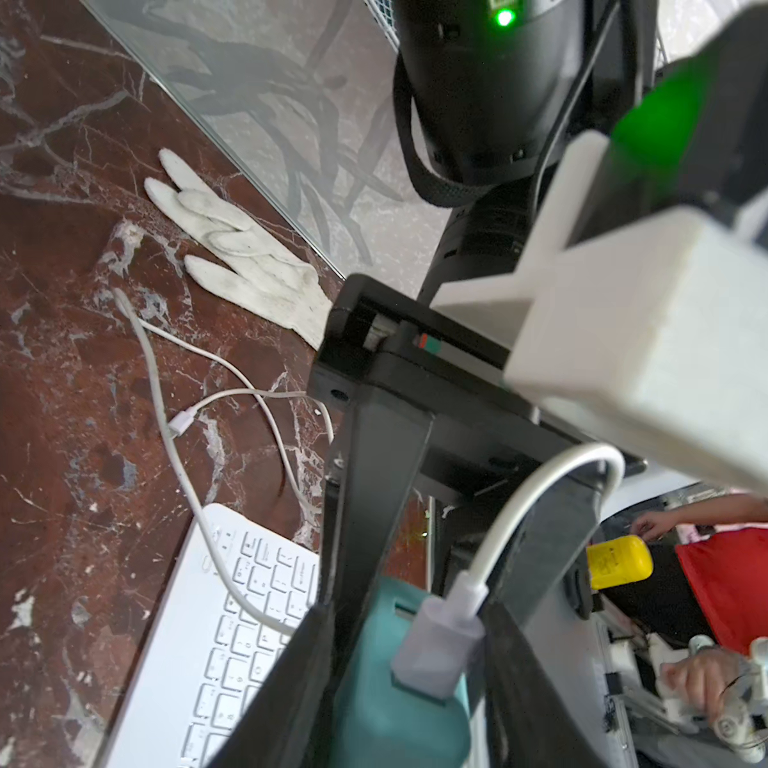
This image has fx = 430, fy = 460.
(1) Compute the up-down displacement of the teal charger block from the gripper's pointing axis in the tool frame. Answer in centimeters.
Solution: Should be 0.3 cm down.
